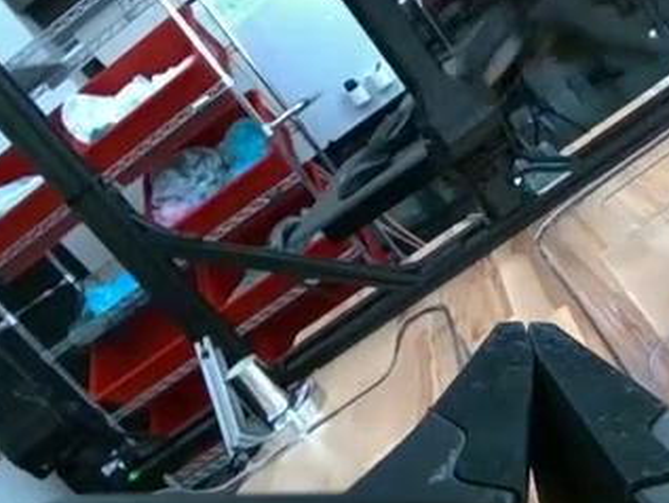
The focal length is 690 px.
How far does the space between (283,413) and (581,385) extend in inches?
27.71

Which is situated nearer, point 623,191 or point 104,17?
point 623,191

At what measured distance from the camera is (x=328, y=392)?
730 millimetres

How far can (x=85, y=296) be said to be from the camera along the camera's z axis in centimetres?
298.9

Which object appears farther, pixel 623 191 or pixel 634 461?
pixel 623 191

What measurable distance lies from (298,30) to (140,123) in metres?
0.673

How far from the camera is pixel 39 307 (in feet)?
9.876

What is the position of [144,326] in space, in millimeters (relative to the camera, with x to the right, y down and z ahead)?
(-677, 275, 2714)

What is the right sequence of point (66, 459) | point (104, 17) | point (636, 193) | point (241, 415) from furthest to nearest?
1. point (104, 17)
2. point (66, 459)
3. point (241, 415)
4. point (636, 193)

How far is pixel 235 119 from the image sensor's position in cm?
249.9

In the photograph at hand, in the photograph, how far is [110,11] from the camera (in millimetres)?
2569

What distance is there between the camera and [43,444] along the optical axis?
88.9 cm

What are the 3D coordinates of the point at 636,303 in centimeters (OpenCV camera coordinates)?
(21.3, 3.7, 45.6)

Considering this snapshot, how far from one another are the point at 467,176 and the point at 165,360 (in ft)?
6.778

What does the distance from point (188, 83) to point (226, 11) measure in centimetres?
41.9

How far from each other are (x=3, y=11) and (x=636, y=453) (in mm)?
3338

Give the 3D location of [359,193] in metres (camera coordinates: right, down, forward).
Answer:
(0.050, -0.104, 1.244)

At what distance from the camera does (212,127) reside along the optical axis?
2528mm

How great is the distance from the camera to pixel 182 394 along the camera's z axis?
2.649 metres

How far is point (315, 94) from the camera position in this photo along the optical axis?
269.6 centimetres

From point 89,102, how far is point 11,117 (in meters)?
1.847

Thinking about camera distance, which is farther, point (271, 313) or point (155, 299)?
point (271, 313)

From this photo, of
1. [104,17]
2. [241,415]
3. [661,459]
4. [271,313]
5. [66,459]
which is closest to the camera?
[661,459]
